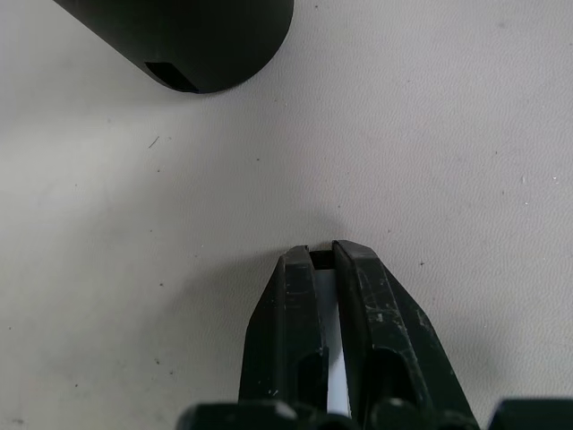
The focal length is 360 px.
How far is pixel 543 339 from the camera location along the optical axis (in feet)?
0.34

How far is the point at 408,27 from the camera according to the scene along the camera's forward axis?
0.12 meters

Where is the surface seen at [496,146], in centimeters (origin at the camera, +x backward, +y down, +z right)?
(-11.4, -2.3, 6.8)

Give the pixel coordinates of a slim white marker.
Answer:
[328, 304]

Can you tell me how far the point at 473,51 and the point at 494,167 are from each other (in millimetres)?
40

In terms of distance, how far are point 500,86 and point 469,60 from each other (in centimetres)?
1.3

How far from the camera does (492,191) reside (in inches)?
4.43

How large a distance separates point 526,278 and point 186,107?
127 millimetres

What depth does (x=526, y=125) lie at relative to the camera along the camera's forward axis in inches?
4.46

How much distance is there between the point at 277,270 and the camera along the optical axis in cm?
8.1

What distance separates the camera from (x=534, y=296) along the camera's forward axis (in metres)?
0.11

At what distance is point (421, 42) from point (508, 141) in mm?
45

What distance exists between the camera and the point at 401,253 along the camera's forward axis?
11.4cm

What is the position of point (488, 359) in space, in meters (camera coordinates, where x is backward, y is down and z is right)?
(-0.103, 0.043, 0.059)

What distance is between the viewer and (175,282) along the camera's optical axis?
0.12 meters
